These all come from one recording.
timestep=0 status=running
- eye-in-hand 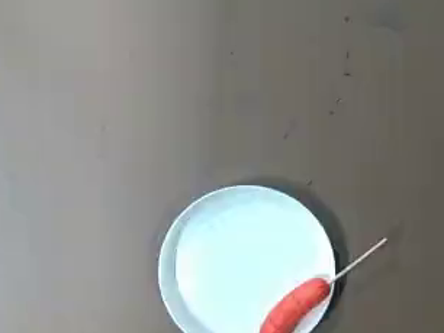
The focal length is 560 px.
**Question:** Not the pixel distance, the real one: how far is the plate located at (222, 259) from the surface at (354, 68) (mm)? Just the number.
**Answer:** 241

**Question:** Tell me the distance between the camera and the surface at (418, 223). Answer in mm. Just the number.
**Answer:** 584

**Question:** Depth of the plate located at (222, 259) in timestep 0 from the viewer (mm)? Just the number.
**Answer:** 592

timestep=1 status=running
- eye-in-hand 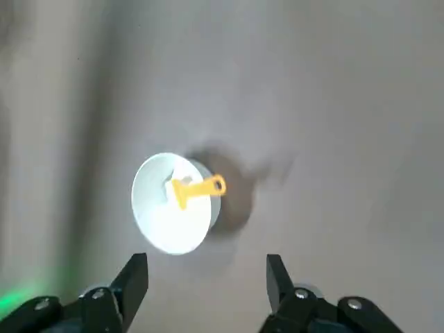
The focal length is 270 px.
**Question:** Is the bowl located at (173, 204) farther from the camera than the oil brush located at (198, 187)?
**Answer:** yes

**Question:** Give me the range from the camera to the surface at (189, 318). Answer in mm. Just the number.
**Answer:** 378

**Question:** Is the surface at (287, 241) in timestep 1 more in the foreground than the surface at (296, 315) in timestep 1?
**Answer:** no

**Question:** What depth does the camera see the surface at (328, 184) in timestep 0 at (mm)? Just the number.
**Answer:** 587

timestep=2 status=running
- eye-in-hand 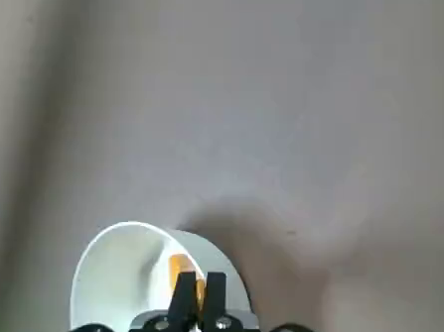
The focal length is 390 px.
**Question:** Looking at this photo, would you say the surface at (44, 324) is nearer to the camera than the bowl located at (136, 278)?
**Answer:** no

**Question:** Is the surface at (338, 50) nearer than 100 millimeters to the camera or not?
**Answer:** no

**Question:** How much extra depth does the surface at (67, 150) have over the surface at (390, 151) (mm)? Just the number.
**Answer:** 143

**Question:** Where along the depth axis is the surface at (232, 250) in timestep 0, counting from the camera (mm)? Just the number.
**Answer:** 591

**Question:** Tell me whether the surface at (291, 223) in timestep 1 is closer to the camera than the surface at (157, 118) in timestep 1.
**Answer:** yes

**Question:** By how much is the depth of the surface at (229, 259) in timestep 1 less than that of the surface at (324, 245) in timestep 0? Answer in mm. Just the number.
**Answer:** 237

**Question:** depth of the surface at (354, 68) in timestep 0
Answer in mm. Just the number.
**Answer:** 580

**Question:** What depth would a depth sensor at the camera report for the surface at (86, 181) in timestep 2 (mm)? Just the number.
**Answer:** 310

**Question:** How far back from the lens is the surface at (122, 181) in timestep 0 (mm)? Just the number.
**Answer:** 597

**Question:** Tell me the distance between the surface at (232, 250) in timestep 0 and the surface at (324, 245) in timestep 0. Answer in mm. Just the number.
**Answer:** 96

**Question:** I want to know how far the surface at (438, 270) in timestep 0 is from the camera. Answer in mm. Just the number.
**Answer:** 585

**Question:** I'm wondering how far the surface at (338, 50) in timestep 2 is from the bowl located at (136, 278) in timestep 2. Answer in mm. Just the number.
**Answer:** 187

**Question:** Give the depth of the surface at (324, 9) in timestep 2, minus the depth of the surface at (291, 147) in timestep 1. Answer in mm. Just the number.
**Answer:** -88

